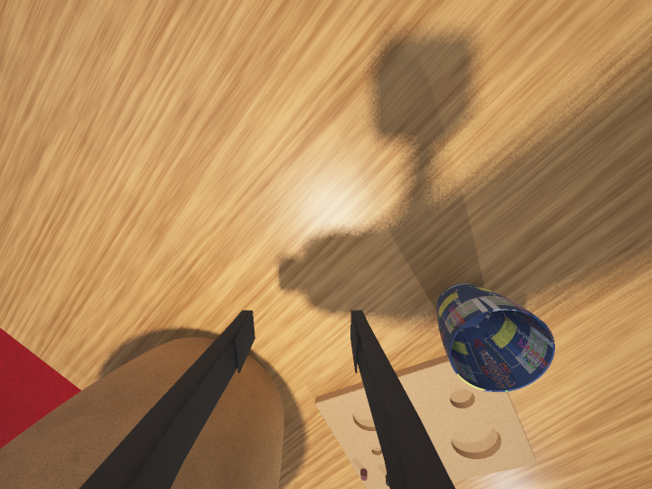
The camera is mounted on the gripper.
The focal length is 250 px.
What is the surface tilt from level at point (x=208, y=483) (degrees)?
89 degrees
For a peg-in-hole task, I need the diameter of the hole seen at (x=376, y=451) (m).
0.01 m
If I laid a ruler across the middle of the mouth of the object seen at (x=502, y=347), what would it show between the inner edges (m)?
0.06 m
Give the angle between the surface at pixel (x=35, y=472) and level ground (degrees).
90 degrees
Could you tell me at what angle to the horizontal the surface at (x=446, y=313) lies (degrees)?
82 degrees
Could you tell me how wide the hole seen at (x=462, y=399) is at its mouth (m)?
0.02 m
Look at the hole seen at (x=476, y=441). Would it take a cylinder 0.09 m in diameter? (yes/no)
No
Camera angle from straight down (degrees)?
16 degrees
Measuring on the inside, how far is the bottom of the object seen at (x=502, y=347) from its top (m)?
0.06 m
